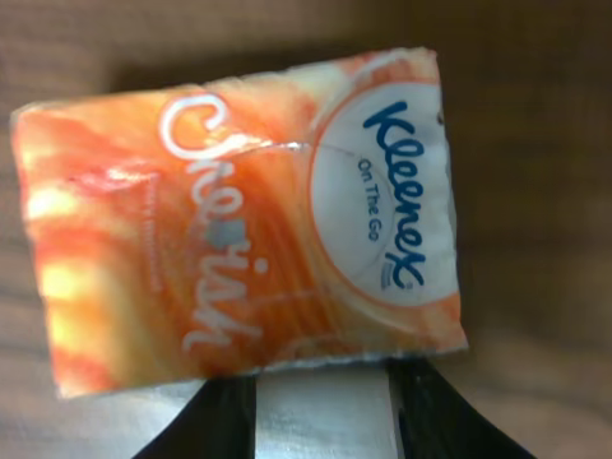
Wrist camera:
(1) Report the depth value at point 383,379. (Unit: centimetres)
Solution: 10.1 centimetres
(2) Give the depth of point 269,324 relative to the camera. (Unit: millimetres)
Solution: 73 millimetres
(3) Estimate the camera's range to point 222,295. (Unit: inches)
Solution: 2.9 inches
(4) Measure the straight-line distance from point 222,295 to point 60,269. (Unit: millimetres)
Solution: 30 millimetres
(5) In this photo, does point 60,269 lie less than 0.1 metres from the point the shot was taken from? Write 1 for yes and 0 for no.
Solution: 1
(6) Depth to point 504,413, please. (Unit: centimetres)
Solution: 10.2 centimetres
